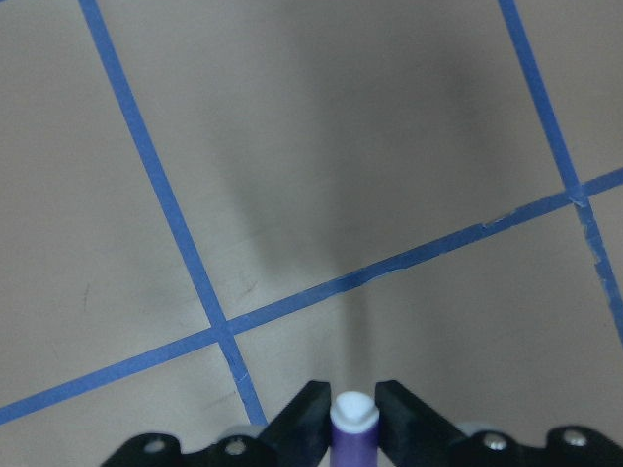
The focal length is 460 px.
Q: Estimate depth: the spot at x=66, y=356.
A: around 11 in
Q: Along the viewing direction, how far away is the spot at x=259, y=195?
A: around 11 in
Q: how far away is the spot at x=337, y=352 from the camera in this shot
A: around 11 in
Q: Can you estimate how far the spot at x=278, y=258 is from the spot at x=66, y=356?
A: around 6 in
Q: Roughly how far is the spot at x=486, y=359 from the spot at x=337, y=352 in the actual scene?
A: around 4 in
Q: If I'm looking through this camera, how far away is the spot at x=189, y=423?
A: around 11 in
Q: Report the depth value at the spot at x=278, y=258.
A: around 11 in
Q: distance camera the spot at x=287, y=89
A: around 11 in
